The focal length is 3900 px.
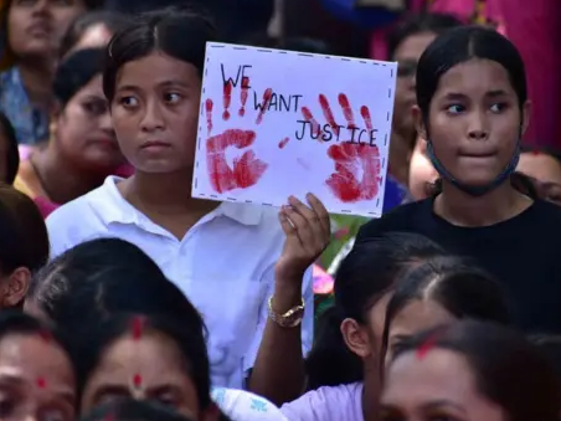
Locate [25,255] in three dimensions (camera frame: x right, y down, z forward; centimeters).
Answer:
(-62, 11, 948)

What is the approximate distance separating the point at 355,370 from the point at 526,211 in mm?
667

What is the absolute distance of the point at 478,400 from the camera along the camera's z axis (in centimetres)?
672

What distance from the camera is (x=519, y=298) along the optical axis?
909cm

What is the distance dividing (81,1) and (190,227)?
427 cm

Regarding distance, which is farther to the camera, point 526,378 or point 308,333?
point 308,333

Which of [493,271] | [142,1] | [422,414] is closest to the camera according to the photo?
[422,414]

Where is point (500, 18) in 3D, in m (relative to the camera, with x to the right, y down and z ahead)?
(0.74, -0.65, 13.16)

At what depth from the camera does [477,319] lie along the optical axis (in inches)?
297

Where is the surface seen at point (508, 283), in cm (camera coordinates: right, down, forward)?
(53, 17, 912)

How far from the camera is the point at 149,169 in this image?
973 centimetres

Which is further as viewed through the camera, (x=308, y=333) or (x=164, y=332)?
(x=308, y=333)

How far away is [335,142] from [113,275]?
145cm

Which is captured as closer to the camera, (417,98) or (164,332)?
(164,332)

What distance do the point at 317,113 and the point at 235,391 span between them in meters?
1.48

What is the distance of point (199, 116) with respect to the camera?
9680 millimetres

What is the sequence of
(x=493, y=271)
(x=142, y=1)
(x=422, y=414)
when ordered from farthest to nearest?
(x=142, y=1) > (x=493, y=271) > (x=422, y=414)

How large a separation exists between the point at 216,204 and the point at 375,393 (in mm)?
1514

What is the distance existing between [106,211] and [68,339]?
2368 mm

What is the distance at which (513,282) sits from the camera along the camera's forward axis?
29.9 ft

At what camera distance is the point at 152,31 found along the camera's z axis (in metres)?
9.94

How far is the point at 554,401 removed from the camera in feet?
22.8

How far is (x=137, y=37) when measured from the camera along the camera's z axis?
9.93 m
